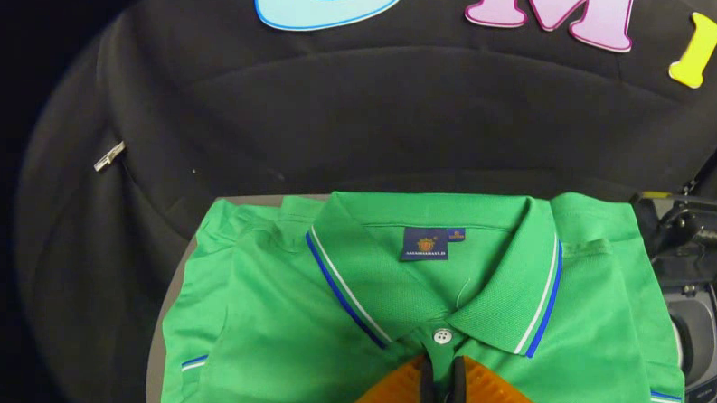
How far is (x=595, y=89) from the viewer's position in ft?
1.554

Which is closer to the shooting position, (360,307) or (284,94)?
(360,307)

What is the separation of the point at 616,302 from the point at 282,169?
77.4 cm

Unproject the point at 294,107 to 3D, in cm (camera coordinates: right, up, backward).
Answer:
(-16.0, 24.8, -64.9)

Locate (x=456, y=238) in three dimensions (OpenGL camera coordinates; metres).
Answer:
(0.063, -0.028, -0.185)

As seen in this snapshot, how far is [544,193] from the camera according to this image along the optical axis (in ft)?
2.335

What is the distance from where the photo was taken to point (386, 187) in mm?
783

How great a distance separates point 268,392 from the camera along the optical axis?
13.0cm

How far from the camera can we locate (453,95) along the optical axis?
1.896 feet

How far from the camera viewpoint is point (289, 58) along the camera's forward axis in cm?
55.3

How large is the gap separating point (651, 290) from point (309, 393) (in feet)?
0.777

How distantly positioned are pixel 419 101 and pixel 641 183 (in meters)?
0.741

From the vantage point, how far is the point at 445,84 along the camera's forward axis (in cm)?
56.4

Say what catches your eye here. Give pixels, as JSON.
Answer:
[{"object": "collar button", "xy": [441, 335]}, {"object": "washing machine", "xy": [699, 331]}, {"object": "bench", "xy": [156, 380]}]

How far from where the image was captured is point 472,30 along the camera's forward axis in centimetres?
46.2

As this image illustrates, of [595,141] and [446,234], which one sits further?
[595,141]

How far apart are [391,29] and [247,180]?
0.580 m

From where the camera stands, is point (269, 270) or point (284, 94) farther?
point (284, 94)
